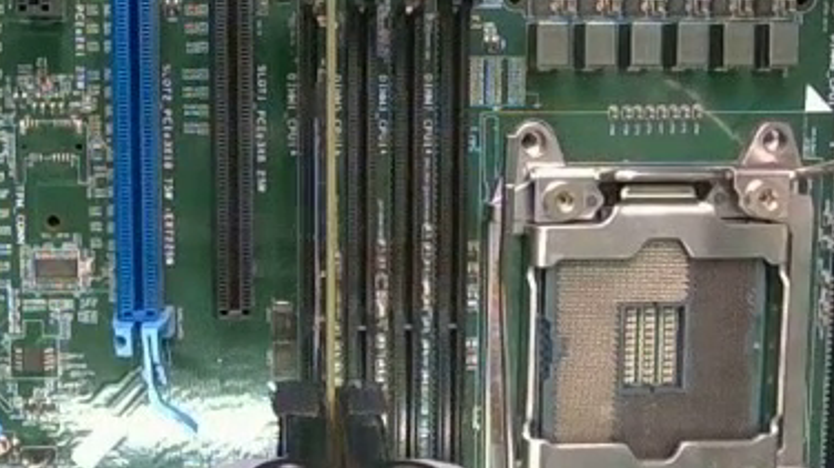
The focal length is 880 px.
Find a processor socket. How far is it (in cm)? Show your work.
Position in the image: (662, 367)
Edge pixels: (524, 332), (806, 332)
Size in the image = 806 - 524 = 282 px
Actual size ≈ 6.7 cm
Distance from the camera = focal length · actual size / size in the image = 880 · 6.7 / 282 = 20.9 cm
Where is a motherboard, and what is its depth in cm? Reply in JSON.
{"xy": [238, 52], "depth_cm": 19.0}
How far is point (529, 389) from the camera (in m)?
0.199
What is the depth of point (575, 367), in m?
0.199
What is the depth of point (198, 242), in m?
0.196
